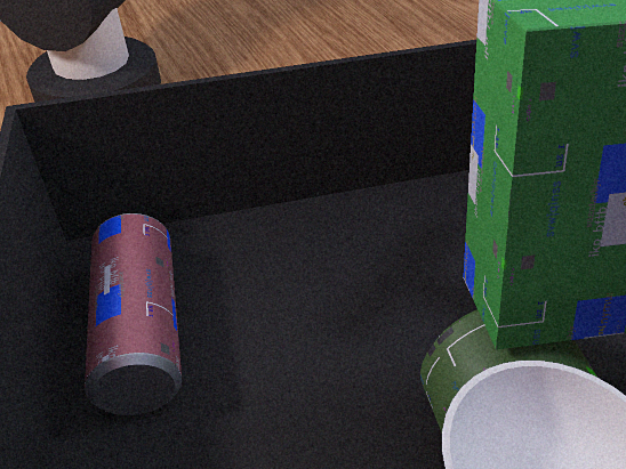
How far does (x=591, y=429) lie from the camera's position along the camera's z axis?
297 millimetres

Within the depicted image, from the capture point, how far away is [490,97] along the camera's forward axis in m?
0.30

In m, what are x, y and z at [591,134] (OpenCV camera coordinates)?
(0.111, -0.040, 0.275)

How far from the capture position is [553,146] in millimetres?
276

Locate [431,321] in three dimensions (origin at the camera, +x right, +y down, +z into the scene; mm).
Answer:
(79, 58, 469)

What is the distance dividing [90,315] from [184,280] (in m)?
0.09

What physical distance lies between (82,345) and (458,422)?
282 mm

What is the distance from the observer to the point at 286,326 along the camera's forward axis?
0.47 metres

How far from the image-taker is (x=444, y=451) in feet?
0.88

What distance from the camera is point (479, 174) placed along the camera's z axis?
0.33 meters

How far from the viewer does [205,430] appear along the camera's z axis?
419mm

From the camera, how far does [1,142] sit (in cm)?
44.8

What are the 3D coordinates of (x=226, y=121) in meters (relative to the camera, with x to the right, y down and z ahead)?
(-0.062, -0.082, 0.515)

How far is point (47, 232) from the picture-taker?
0.50 m
